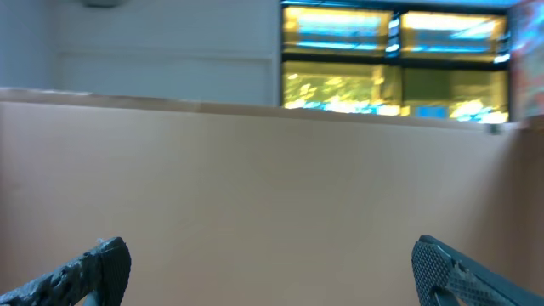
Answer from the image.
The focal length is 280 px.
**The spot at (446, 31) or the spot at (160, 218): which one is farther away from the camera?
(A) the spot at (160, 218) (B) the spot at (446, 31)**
B

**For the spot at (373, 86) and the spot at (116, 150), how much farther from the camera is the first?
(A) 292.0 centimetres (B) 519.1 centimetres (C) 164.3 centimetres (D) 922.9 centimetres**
C

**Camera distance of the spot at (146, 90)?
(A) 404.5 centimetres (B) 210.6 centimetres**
B

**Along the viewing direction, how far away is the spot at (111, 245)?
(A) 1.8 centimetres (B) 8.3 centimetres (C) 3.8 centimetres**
B

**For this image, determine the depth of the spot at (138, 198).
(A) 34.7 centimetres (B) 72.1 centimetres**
B

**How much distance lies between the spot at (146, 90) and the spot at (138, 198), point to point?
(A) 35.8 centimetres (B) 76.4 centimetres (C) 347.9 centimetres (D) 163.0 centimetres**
D

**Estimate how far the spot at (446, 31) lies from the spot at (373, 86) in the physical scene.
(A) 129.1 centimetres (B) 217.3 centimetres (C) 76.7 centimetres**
C

